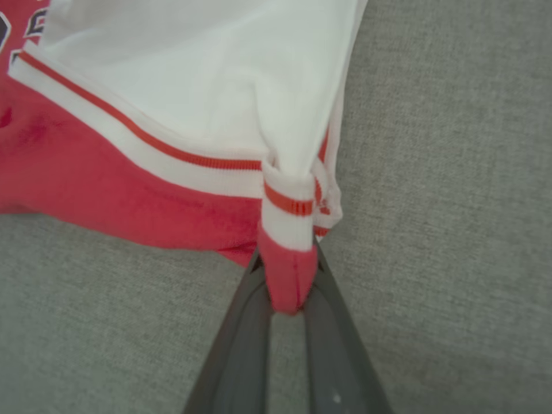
Where in the image can you see the garment?
Answer: (81,173)
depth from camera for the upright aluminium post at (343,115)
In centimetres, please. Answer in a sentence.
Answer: I don't see any upright aluminium post in this image.
